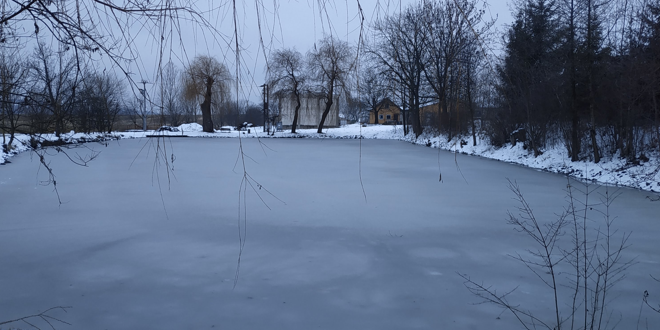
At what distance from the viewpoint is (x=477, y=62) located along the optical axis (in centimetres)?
157

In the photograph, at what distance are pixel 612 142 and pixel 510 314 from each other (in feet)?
41.4

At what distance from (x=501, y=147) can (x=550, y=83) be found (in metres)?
6.39

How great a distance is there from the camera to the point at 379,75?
3.24m

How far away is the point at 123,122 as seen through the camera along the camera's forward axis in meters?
2.43

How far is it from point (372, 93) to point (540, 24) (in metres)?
17.6

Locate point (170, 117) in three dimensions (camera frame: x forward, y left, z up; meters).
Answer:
(2.00, 0.63, 0.19)

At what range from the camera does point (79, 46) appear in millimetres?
2262

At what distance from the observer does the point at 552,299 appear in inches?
214

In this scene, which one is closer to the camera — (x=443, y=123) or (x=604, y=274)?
(x=443, y=123)

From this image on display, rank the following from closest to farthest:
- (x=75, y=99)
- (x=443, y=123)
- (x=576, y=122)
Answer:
(x=443, y=123) → (x=75, y=99) → (x=576, y=122)

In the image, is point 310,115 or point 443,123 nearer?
point 443,123

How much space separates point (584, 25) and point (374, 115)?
5457 cm

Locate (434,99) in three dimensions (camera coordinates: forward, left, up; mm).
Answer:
(2643, -557, 346)

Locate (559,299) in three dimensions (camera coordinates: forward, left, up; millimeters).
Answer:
(5423, -2553, -1491)

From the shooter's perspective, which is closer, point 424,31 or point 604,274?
point 424,31

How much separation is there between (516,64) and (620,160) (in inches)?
500

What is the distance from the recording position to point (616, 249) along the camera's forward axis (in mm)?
7285

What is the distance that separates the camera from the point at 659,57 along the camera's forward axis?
367 centimetres

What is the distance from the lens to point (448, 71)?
184 cm

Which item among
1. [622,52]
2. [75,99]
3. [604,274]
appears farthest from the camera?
[622,52]

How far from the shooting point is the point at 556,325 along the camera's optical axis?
4.62m

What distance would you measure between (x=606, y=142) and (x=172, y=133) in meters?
16.7
